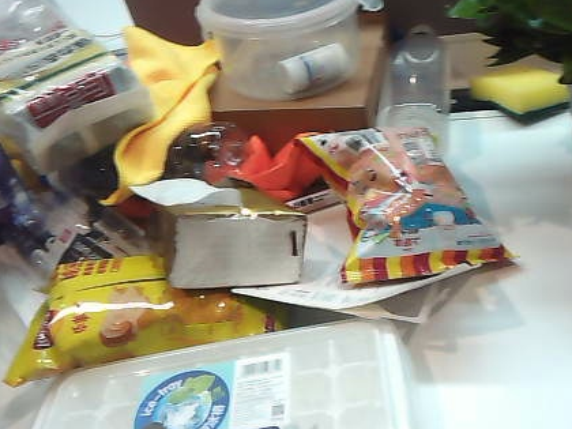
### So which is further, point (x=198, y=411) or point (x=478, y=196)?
Point (x=478, y=196).

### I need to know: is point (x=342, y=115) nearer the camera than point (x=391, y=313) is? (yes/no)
No.

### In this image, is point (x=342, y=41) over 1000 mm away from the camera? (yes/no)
No.

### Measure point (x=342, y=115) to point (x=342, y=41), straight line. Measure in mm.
78 mm.

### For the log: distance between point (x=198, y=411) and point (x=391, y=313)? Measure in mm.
144 mm.

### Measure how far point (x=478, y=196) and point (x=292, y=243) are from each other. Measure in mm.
205 mm.

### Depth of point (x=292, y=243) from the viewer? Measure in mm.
474 mm.

